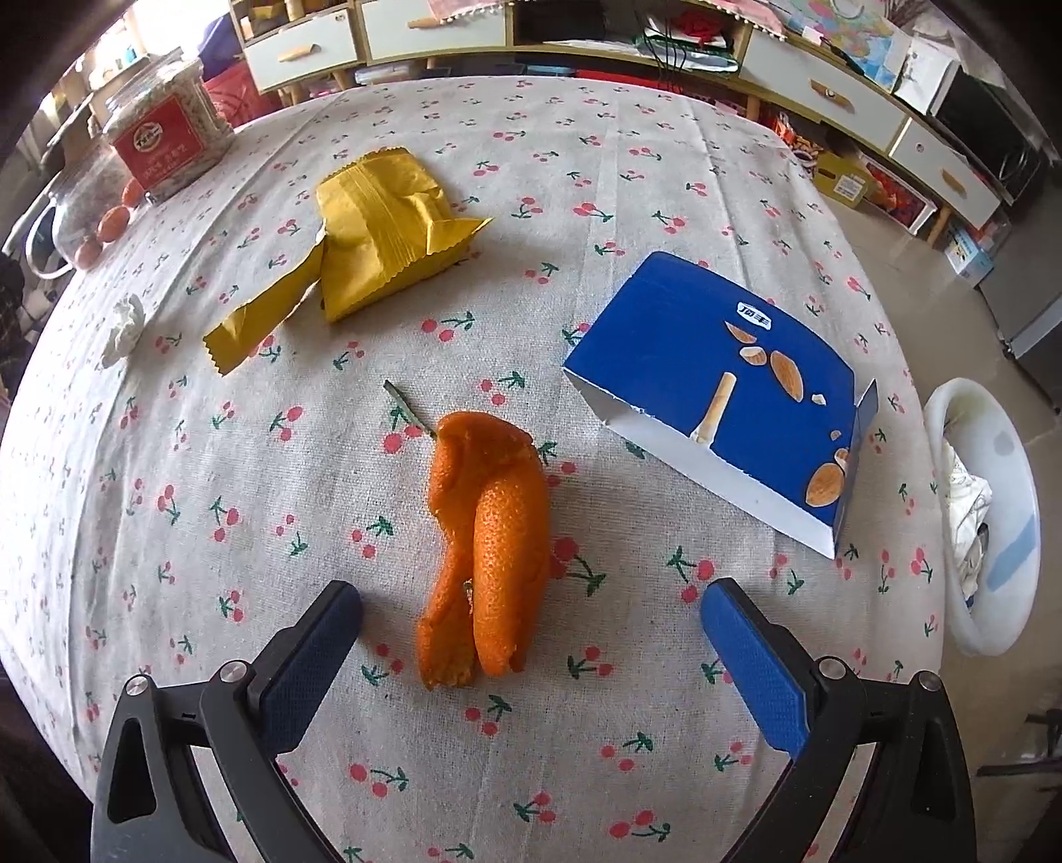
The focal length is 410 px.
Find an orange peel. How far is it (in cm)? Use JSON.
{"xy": [488, 498], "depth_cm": 10.0}
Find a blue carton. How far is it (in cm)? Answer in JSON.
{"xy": [705, 376], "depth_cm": 10.8}
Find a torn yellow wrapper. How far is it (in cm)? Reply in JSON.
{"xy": [389, 232], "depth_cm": 13.5}
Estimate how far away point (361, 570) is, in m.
0.110
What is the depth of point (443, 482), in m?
0.099
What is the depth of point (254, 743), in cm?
4.4
